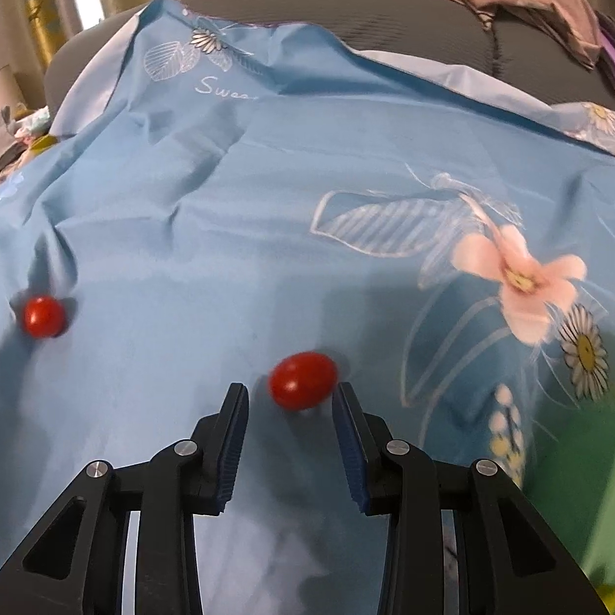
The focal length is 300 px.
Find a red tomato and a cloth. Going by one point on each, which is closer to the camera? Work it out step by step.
Red tomato: pixel (303, 380), depth ≈ 11.7 cm
Cloth: pixel (265, 194), depth ≈ 16.6 cm
Depths: 11.7 < 16.6
Closer: red tomato
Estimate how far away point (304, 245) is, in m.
0.160
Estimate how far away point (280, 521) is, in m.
0.108
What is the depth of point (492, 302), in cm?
11.6
